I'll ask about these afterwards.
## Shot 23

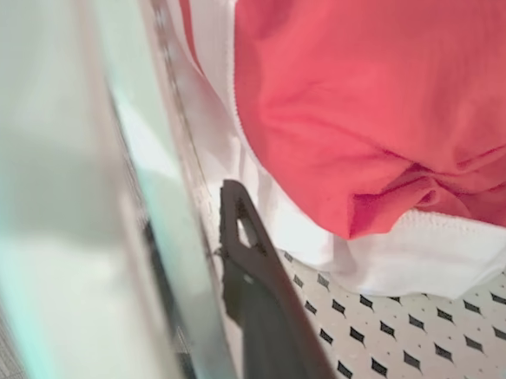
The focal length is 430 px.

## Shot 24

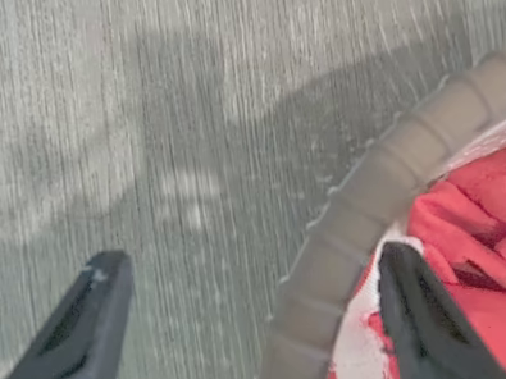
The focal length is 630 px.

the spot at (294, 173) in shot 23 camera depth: 14cm
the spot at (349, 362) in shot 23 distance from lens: 17cm
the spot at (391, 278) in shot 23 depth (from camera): 18cm
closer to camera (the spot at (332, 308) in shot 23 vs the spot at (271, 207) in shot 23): The spot at (271, 207) in shot 23
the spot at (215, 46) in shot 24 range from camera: 25cm
